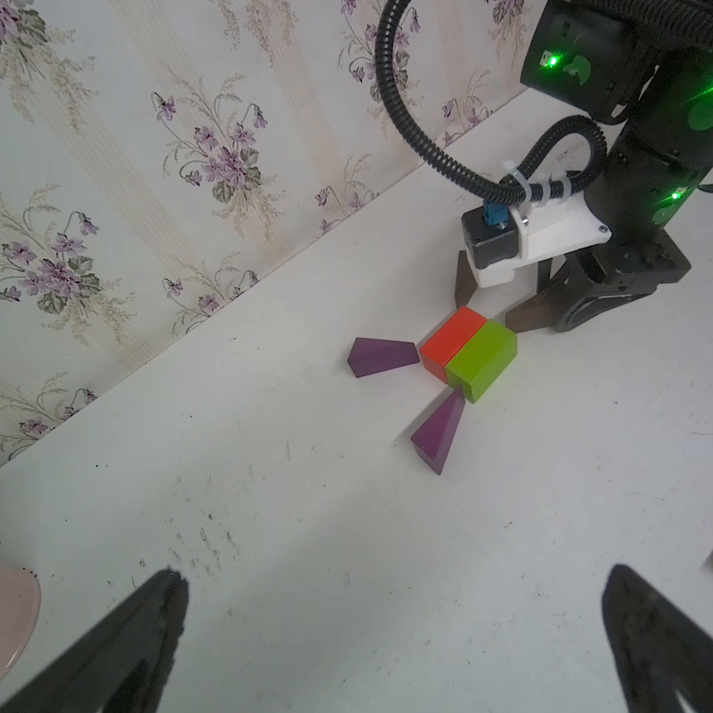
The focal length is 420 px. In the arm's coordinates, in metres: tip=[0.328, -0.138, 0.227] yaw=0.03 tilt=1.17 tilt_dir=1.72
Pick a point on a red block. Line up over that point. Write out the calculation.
Red block: at (448, 340)
Spot straight below the gripper: (490, 669)
Offset right in the picture ≈ -0.002 m
Offset up in the picture ≈ 0.216 m
Picture right, in the arm's axes = (cos(yaw), sin(yaw)) = (cos(0.03), sin(0.03)) = (1.000, 0.030)
Picture up, in the arm's axes = (-sin(yaw), cos(yaw)) = (-0.030, 1.000)
Move = offset right * picture right + offset up * picture up = -0.002 * (1.000, 0.030) + 0.216 * (-0.030, 1.000) = (-0.008, 0.216) m
New position = tip + move = (0.328, -0.138) + (-0.008, 0.216) = (0.320, 0.078) m
Distance to move = sqrt((-0.008)^2 + 0.216^2) = 0.216 m
Lined up before the move (within 0.02 m)? 0.216 >= 0.02, so no
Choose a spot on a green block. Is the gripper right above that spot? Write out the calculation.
Green block: at (490, 350)
Spot straight below the gripper: (490, 669)
Offset right in the picture ≈ 0.032 m
Offset up in the picture ≈ 0.200 m
Picture right, in the arm's axes = (cos(yaw), sin(yaw)) = (cos(0.03), sin(0.03)) = (1.000, 0.030)
Picture up, in the arm's axes = (-sin(yaw), cos(yaw)) = (-0.030, 1.000)
Move = offset right * picture right + offset up * picture up = 0.032 * (1.000, 0.030) + 0.200 * (-0.030, 1.000) = (0.026, 0.201) m
New position = tip + move = (0.328, -0.138) + (0.026, 0.201) = (0.354, 0.063) m
Distance to move = sqrt(0.026^2 + 0.201^2) = 0.203 m
Lined up (within 0.02 m)? 0.203 >= 0.02, so no
